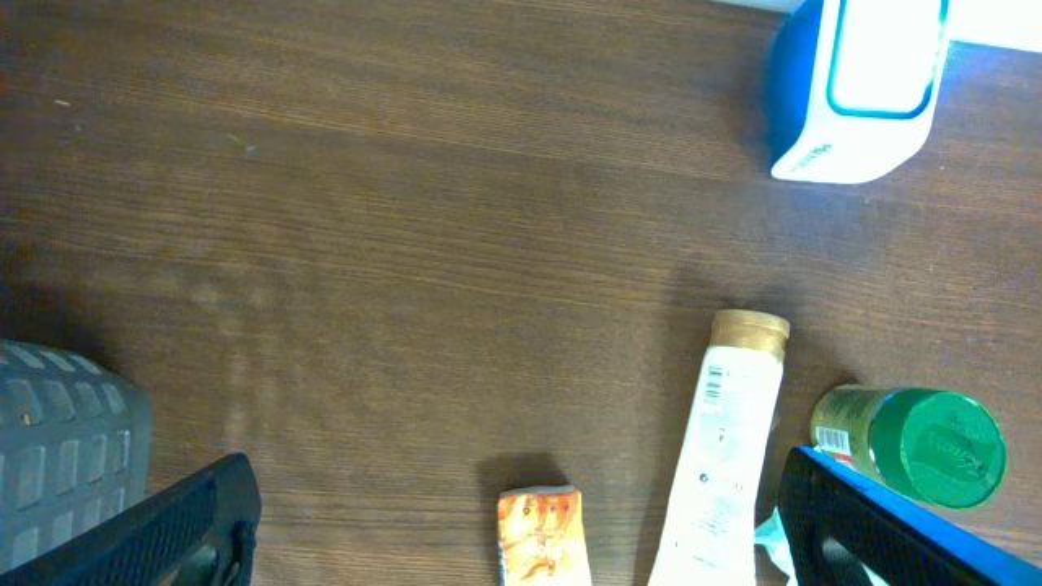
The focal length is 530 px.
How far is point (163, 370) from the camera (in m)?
0.345
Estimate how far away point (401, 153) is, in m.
0.381
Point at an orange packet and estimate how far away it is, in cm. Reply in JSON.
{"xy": [544, 559], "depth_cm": 32.5}
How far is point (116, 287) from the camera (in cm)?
34.9
